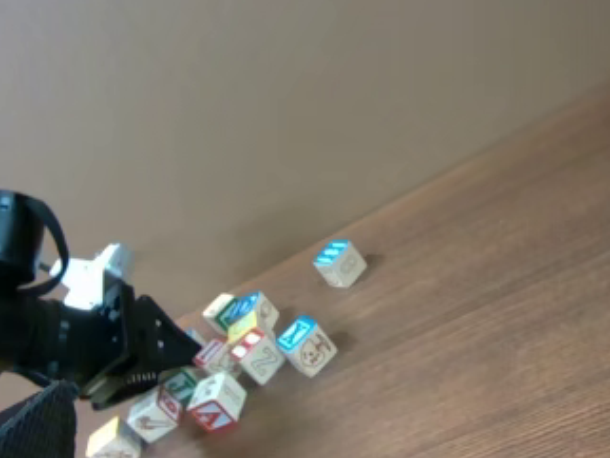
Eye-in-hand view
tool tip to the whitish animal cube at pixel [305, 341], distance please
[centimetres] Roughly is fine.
37 centimetres in a straight line.

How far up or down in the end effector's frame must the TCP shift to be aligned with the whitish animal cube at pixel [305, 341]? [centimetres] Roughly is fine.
It's 22 centimetres down.

